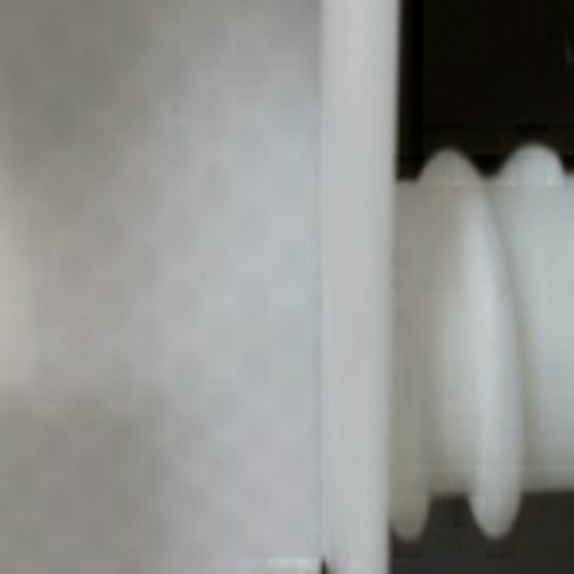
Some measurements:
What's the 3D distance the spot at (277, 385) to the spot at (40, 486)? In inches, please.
About 1.8 inches.
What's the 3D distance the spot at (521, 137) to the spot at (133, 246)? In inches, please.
About 2.5 inches.
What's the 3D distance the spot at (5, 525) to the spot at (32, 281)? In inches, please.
About 1.1 inches.
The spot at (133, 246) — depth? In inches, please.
About 4.2 inches.
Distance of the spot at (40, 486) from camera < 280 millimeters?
Yes.
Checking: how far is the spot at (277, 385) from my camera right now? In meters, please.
About 0.110 meters.
